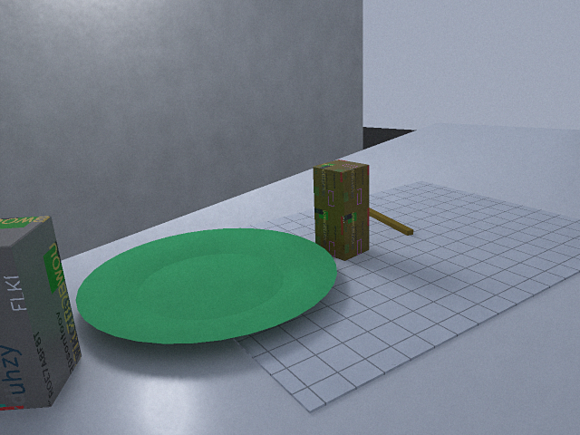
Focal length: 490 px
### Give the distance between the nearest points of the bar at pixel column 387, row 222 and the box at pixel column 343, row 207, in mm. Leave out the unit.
64

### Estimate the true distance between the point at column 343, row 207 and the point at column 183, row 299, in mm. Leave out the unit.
182

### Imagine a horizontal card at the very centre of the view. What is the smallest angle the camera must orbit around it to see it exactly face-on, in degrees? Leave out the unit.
71

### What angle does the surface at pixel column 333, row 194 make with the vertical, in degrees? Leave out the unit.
0

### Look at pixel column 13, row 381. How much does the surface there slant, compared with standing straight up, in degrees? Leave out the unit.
0

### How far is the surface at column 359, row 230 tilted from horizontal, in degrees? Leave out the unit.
90

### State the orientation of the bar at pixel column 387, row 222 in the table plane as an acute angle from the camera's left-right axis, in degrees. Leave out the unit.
67

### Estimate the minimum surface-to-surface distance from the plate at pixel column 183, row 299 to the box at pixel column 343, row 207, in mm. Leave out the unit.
8

